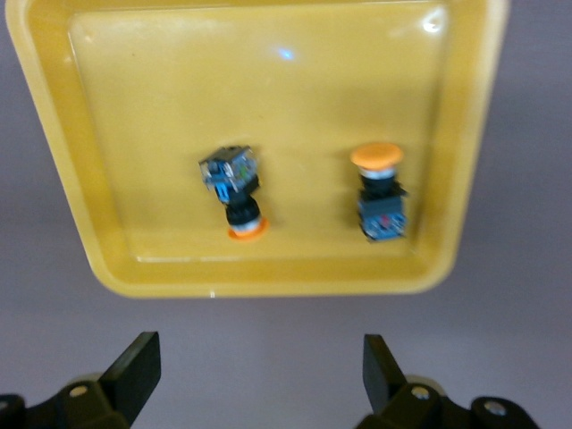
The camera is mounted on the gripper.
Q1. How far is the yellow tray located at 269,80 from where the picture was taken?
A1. 27.5 cm

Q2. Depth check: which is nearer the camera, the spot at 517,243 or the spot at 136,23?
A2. the spot at 136,23

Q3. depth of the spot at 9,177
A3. 31.5 cm

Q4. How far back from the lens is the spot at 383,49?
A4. 26.4 cm

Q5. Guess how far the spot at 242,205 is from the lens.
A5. 28.8 cm

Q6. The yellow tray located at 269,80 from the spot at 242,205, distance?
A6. 10.2 cm

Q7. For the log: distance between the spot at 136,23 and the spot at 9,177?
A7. 18.8 cm

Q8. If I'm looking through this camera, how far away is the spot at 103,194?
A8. 31.0 cm

